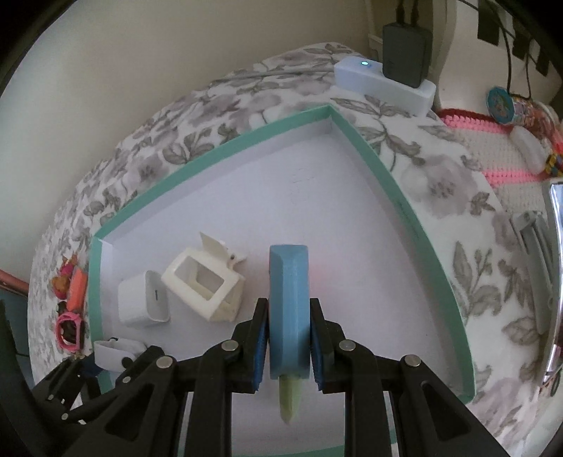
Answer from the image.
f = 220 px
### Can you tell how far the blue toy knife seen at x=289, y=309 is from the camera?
~9.2 centimetres.

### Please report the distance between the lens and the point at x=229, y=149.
~16.4 centimetres.

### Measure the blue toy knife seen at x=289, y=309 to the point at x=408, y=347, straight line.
~8.1 centimetres.

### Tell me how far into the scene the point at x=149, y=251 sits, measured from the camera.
~18.0 centimetres.

